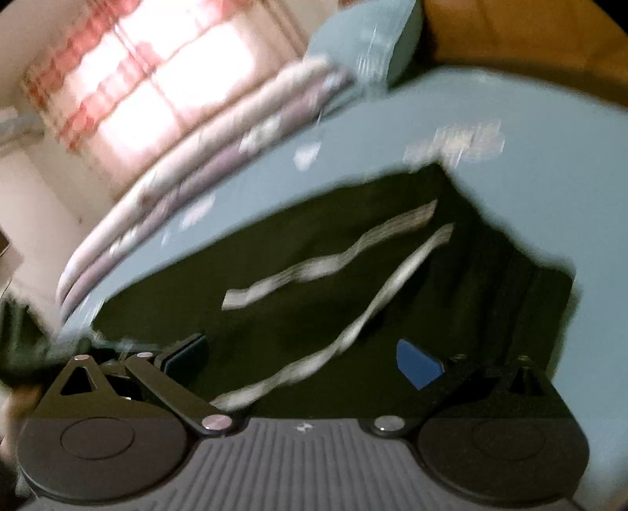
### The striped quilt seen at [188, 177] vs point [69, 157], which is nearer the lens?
the striped quilt seen at [188, 177]

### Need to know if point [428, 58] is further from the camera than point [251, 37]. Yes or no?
no

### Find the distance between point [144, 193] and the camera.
approximately 98.2 centimeters

